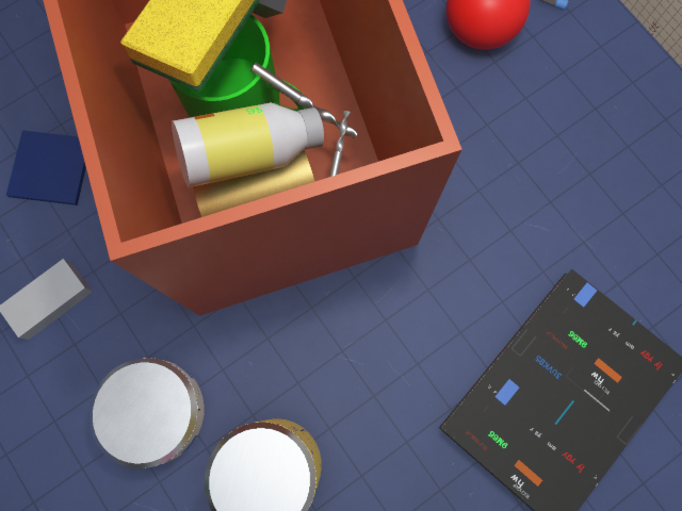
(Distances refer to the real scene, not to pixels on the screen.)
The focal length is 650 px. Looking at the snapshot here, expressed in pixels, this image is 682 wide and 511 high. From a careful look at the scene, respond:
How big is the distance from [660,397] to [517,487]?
0.138m

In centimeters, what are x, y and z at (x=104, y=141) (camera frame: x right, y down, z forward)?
(-14.0, -6.8, 38.7)

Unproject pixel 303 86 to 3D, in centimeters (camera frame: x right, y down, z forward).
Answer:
(-3.5, -15.7, 60.5)

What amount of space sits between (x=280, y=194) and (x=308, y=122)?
0.478ft

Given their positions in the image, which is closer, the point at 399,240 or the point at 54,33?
the point at 54,33

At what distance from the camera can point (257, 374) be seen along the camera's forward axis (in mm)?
549

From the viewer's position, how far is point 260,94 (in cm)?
53.4

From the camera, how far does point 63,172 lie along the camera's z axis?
0.584m

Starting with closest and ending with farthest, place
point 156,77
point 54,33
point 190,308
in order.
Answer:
point 54,33
point 190,308
point 156,77

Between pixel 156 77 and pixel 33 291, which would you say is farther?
pixel 156 77

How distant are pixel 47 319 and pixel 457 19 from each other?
43.9 cm

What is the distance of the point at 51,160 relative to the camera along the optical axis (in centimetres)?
58.7

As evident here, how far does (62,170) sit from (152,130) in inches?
3.53

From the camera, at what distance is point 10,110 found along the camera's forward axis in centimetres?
60.4

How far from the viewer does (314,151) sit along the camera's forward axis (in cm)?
59.1

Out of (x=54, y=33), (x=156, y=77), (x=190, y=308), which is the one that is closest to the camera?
(x=54, y=33)

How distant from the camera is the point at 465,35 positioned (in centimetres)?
58.0

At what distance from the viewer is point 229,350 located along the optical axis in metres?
0.554

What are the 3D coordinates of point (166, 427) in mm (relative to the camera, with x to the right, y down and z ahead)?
(-136, 134, 506)

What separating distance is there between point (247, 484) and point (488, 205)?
316mm

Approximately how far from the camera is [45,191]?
58.0 centimetres

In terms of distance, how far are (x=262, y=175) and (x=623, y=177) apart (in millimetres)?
327
